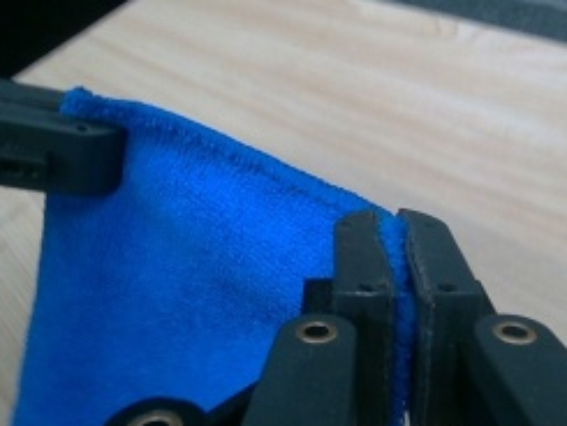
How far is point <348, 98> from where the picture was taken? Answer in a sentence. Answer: The distance between the lens and point <348, 98> is 31.3cm.
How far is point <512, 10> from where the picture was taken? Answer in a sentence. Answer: The distance between the lens and point <512, 10> is 127.2cm.
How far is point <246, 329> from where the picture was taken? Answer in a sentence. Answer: The distance between the lens and point <246, 329> is 12.6cm.
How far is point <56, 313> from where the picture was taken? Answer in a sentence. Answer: The distance between the lens and point <56, 313> is 17.0cm.
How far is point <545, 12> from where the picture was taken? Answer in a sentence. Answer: The distance between the lens and point <545, 12> is 122.8cm.
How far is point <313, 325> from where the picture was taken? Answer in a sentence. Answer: The distance between the lens and point <313, 325> is 7.1cm.
